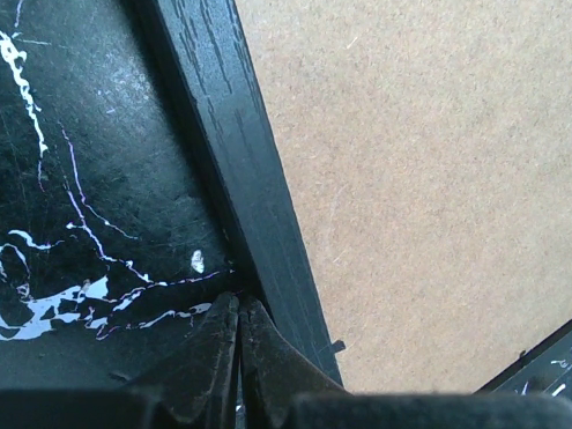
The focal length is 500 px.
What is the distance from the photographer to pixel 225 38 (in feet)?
0.352

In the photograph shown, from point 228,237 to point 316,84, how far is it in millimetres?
46

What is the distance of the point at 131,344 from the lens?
0.442 feet

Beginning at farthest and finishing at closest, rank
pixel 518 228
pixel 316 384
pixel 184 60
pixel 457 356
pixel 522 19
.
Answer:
pixel 457 356
pixel 518 228
pixel 522 19
pixel 184 60
pixel 316 384

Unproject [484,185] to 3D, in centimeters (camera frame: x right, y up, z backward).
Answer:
(6.8, 1.0, -17.8)

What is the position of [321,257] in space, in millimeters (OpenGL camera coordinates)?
(11, -13, -153)

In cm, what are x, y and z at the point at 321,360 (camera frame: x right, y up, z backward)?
(1.2, -4.9, -16.8)

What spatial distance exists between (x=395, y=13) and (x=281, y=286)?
3.06 inches

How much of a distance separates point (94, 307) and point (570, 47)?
165 mm

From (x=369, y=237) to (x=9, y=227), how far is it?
10.2cm

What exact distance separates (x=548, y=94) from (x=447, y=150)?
1.70 inches

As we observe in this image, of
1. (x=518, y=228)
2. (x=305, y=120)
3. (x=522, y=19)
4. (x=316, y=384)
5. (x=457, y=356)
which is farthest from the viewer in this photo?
(x=457, y=356)

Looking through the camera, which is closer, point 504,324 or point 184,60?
point 184,60

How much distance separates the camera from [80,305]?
12.1 cm

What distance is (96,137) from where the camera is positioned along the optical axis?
0.350ft

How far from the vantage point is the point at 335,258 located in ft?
0.512

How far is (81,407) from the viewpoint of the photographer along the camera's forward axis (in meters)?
0.031

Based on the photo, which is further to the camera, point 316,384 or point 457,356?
point 457,356

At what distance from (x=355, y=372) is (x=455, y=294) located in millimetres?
51

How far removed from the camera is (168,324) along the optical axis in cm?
13.9

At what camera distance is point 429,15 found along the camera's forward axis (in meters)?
0.134

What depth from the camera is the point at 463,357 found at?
226 mm
